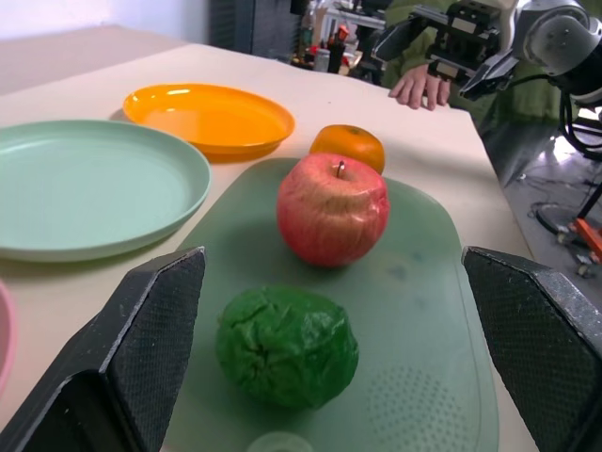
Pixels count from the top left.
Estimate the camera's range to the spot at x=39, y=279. Roughly 21.4cm from the viewpoint.
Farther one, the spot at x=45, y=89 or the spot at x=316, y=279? The more distant is the spot at x=45, y=89.
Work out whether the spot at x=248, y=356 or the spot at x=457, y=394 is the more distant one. I think the spot at x=457, y=394.
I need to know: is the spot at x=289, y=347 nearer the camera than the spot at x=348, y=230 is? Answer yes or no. Yes.
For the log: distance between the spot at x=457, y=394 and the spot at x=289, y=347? My estimate is 11.1cm.
